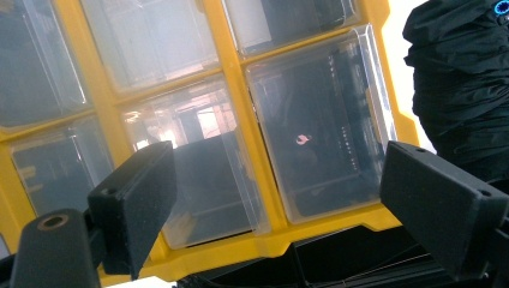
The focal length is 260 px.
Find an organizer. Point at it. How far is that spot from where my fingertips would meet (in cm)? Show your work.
Where the fingertips would meet: pixel (274, 158), depth ≈ 11.2 cm
Organizer: pixel (317, 87), depth ≈ 17.3 cm
Ahead = object depth - fingertip depth = 17.3 - 11.2 = 6.1 cm
Right of the fingertips ≈ 3.3 cm
Down from the fingertips ≈ -4.4 cm
Straight-line distance = sqrt(ahead^2 + right^2 + down^2) = sqrt(6.1^2 + 3.3^2 + (-4.4)^2) = 8.2 cm
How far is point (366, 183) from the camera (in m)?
0.178
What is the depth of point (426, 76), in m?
1.359
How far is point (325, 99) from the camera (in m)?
0.173
